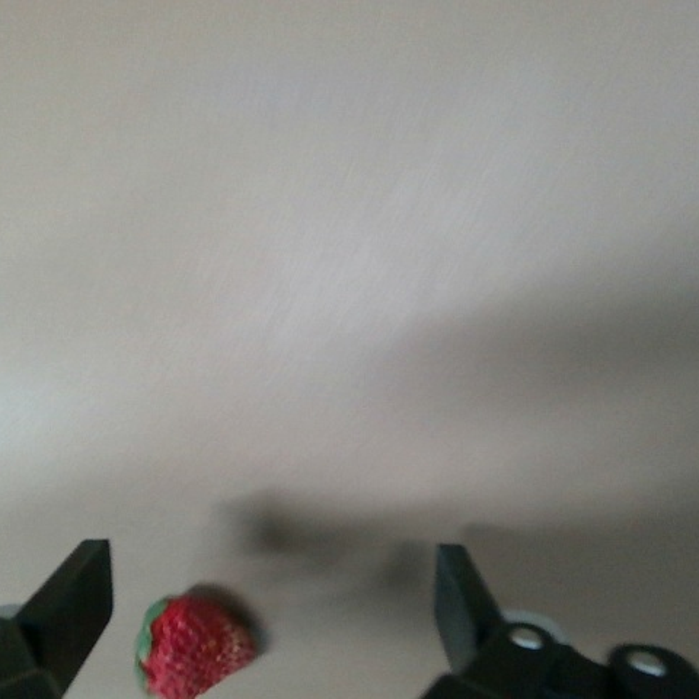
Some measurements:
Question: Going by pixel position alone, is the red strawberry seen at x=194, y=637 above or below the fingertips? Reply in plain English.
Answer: In the picture, the red strawberry seen at x=194, y=637 is below the fingertips.

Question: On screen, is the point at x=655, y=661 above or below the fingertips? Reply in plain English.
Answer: In the image, the point at x=655, y=661 is below the fingertips.

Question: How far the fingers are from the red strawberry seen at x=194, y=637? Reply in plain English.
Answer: The Euclidean distance from the gripper fingertips to the red strawberry seen at x=194, y=637 is 5.9cm.

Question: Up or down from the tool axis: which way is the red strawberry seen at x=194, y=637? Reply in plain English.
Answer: For pointing at the red strawberry seen at x=194, y=637, the required vertical shift in the tool frame is down.

